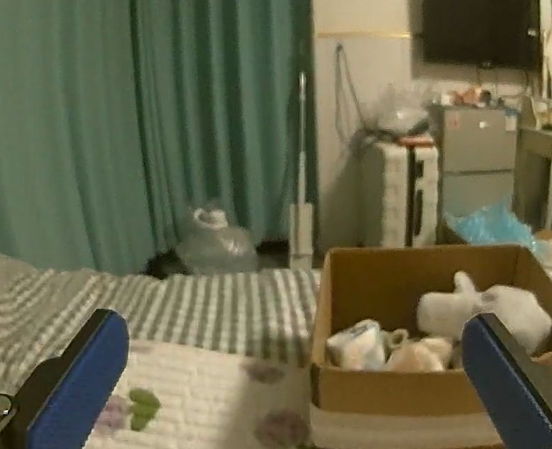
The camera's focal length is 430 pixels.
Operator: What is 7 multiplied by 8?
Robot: 7 multiplied by 8 is 56.
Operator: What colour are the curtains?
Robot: The curtains are a teal green.
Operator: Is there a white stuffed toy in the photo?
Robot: Yes, there is.
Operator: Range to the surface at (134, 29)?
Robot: Maybe 1.91 metres.
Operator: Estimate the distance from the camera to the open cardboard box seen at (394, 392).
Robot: It's roughly 0.25 metres from the lens.
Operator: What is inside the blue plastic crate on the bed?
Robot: The container on the bed is a brown cardboard box, not a blue plastic crate, and it holds a plush toy and some other soft-looking items.
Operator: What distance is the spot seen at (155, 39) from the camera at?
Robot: Roughly 1.97 metres from the viewpoint.
